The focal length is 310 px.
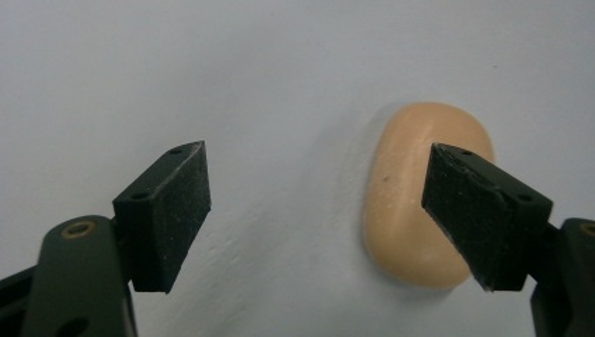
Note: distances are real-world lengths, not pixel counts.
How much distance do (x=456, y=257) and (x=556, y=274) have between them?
0.074 meters

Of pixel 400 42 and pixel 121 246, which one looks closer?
pixel 121 246

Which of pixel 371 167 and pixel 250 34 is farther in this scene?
pixel 250 34

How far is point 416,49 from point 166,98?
0.515ft

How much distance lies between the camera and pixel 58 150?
0.168 metres

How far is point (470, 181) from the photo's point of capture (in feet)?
0.272

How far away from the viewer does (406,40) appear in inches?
7.66

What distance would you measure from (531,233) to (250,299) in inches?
4.71

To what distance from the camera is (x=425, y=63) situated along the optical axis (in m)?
0.189

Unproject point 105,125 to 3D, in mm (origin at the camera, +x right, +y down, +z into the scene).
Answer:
(-110, -25, 173)

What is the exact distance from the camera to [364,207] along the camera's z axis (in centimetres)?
16.2

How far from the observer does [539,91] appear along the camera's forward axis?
0.603 ft

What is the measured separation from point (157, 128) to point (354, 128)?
112 millimetres

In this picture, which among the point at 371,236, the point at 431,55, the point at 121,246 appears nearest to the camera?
the point at 121,246

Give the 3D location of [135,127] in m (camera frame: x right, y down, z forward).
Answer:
(-0.093, -0.024, 0.174)

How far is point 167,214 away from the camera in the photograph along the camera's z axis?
0.252ft

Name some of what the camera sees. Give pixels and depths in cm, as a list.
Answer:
- soap bar (410,195): 14.3 cm

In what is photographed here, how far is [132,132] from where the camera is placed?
17.2 centimetres
